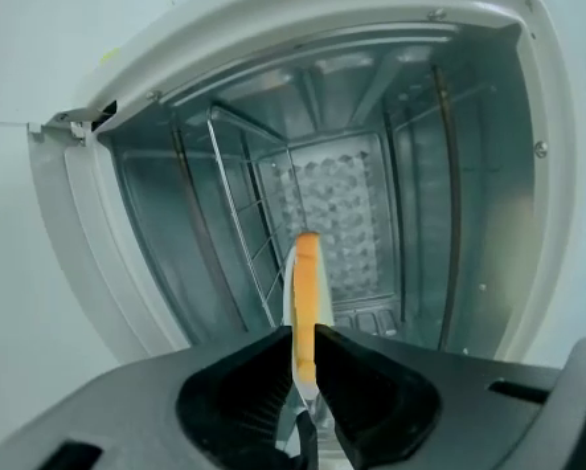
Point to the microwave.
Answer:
[454,8]

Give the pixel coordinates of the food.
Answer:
(304, 278)

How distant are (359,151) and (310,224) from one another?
13.4 centimetres

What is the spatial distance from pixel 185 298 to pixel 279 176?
0.706 feet

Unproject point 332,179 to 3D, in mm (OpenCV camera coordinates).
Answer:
(59, -83, 285)

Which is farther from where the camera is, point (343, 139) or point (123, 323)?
point (343, 139)

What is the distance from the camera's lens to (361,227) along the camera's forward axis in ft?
0.982

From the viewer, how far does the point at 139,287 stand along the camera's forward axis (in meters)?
0.115

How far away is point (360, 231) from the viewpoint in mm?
303

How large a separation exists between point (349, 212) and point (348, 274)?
4.34 inches

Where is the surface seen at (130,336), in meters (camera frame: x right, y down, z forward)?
(-0.120, 0.076, 0.116)

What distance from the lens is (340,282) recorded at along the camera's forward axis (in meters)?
0.342

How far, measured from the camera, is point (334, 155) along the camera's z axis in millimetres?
271

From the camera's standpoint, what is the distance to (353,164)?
10.56 inches

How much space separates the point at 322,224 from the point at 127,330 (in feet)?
0.903

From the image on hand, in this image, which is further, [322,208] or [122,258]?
[322,208]

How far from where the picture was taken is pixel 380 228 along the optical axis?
0.289m

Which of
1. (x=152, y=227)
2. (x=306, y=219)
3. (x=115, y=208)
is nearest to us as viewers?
(x=115, y=208)

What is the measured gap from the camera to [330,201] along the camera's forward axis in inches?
11.79
